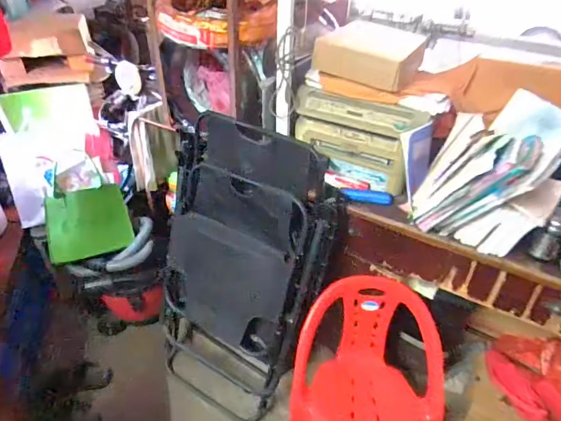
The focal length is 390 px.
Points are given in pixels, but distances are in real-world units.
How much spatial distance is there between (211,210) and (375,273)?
2.055ft

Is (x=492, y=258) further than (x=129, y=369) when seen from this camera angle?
No

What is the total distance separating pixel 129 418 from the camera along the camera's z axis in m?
1.531

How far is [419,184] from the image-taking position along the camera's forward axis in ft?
3.671

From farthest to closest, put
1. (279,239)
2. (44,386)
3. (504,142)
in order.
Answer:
(44,386), (279,239), (504,142)

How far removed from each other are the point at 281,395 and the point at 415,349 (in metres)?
0.545

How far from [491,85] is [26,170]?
71.57 inches

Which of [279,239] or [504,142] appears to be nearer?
[504,142]

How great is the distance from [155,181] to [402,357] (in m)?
1.298

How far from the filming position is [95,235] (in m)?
1.598

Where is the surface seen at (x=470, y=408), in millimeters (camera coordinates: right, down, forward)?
(751, 783, 1547)

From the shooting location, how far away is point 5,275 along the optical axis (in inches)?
58.83

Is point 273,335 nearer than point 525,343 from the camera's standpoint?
Yes

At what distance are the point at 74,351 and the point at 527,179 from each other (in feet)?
5.499

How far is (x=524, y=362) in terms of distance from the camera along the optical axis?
5.175 ft

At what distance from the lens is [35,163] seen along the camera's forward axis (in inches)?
65.63

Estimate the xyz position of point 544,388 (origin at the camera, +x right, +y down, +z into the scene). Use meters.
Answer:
(1.004, 0.675, 1.488)

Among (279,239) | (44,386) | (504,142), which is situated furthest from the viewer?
(44,386)

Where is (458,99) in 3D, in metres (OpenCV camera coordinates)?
(0.607, -0.377, 1.333)

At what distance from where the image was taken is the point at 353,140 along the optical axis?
49.73 inches

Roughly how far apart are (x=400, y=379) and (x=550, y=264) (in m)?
0.609

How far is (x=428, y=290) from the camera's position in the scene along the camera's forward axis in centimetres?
133.4

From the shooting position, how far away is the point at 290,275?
4.135ft
